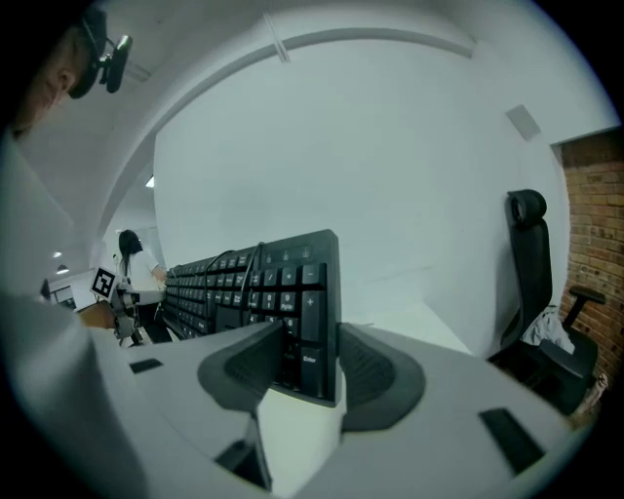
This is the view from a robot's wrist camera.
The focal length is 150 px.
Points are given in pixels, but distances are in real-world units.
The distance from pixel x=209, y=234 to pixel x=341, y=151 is 68.0cm.
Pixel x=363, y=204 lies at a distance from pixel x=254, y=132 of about 54.4cm.
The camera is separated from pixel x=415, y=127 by 40.9cm.
